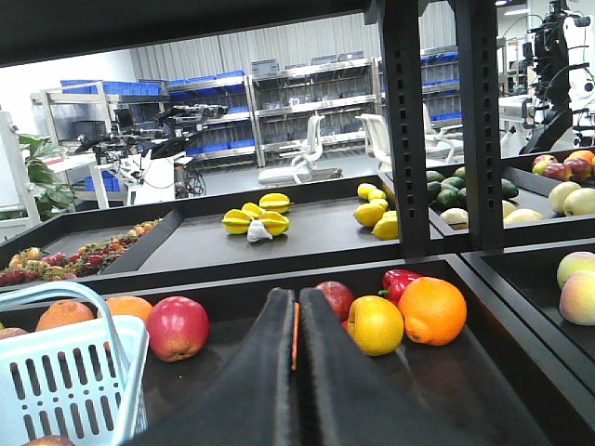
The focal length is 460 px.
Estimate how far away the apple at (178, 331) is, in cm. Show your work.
Actual span ≈ 9.6 cm
Endpoints: (170, 296), (185, 358)
Span in pixels = √((185 - 170)² + (358 - 296)²) = 64 px
Depth = focal length · actual span / span in pixels = 460 · 9.6 / 64 = 69.0 cm
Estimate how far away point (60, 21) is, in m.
0.795
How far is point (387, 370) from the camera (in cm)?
62.6
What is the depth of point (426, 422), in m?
0.064
